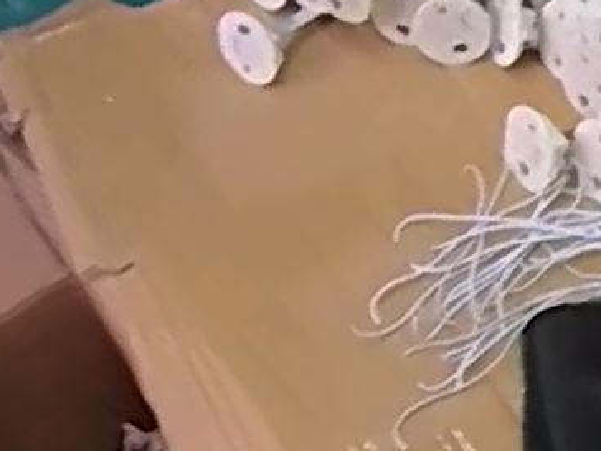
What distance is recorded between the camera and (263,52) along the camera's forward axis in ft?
1.861

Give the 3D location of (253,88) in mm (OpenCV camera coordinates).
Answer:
(-23, -73, 592)

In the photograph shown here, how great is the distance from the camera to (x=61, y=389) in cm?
121.0

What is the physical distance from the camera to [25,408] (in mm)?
1211

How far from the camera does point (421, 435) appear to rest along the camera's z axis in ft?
1.365

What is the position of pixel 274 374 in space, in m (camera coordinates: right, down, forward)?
(-0.010, 0.063, 0.464)

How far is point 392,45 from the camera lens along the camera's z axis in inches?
23.03

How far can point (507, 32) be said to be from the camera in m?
0.535

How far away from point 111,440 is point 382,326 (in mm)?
882

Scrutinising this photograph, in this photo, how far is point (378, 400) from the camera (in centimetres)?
43.2

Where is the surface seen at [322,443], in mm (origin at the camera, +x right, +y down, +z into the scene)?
(10, 87, 432)

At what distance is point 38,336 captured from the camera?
1.154m

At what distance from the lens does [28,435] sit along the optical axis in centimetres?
123.2

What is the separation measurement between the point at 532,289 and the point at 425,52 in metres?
0.168
